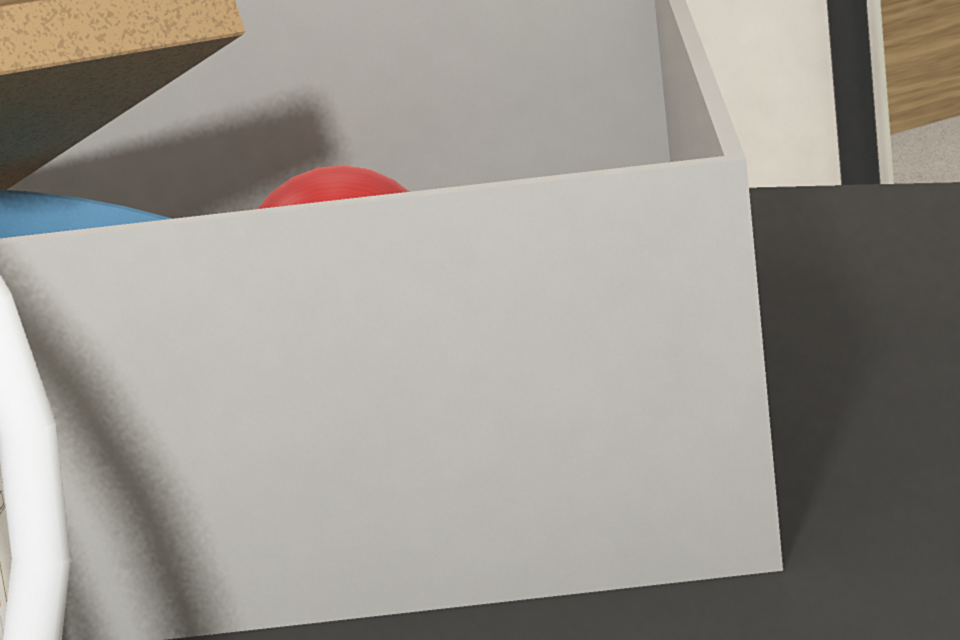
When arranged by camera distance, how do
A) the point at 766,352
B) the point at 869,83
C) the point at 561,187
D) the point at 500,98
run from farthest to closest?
the point at 869,83
the point at 500,98
the point at 766,352
the point at 561,187

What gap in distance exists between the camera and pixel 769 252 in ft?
3.786

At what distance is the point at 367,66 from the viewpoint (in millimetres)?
1127

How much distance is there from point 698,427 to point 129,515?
159 millimetres

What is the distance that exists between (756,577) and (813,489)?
65 millimetres

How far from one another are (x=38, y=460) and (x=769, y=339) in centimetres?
41.5

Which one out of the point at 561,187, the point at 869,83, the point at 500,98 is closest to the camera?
the point at 561,187

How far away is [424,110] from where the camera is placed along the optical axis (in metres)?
1.133

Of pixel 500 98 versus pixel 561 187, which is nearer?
pixel 561 187

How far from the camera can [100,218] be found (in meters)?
1.041

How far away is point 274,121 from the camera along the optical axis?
113.3 cm

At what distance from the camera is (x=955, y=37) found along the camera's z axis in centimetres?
475.3

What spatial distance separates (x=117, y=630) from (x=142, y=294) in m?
0.099

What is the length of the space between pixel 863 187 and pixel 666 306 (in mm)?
388

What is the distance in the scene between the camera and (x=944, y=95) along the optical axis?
4766 mm

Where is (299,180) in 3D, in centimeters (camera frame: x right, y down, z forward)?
(-6.1, -4.7, 105.4)

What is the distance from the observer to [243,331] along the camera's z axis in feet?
2.782

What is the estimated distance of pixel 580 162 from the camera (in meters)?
1.140

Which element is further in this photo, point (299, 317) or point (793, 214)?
point (793, 214)

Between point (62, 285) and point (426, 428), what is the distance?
0.350 feet

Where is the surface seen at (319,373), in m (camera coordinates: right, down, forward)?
(-0.044, 0.015, 0.852)

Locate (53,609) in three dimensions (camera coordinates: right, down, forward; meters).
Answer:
(-0.096, 0.065, 0.706)

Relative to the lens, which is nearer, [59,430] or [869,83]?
[59,430]
